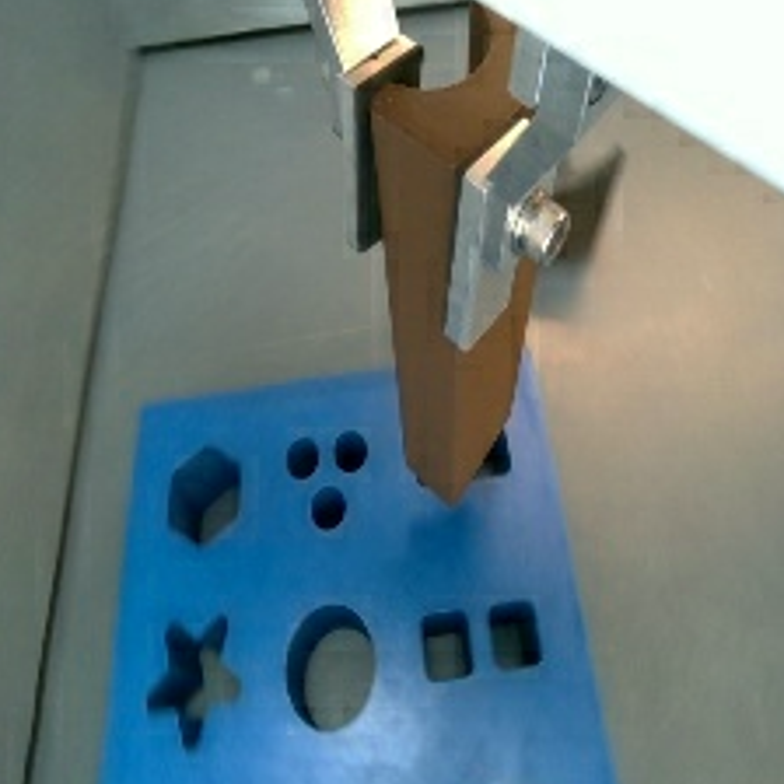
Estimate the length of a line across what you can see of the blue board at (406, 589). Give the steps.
True size: about 22.8 cm
Opposite edges: (124, 589), (575, 589)
Size in the image = 575 - 124 = 451 px
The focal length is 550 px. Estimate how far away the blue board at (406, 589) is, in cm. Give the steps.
Distance = focal length * true size / size in the image = 550 * 22.8 / 451 = 27.8 cm
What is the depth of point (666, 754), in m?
0.28
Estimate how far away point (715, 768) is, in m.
0.28
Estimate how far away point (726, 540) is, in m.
0.32
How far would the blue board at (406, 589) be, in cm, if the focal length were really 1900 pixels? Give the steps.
Distance = focal length * true size / size in the image = 1900 * 22.8 / 451 = 96.1 cm
